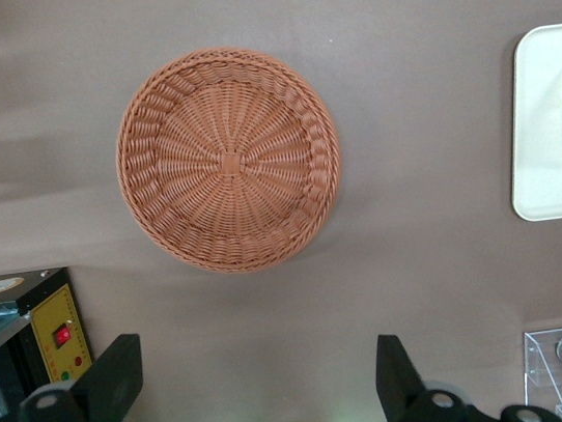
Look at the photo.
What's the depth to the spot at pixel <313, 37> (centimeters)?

53.5 centimeters

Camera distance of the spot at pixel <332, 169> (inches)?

20.7 inches

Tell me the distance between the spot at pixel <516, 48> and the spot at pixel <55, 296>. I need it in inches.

28.6 inches

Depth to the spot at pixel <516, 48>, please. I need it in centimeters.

52.5 centimeters

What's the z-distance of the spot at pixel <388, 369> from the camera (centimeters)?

12.7 centimeters

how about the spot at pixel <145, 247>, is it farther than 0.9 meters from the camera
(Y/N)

N

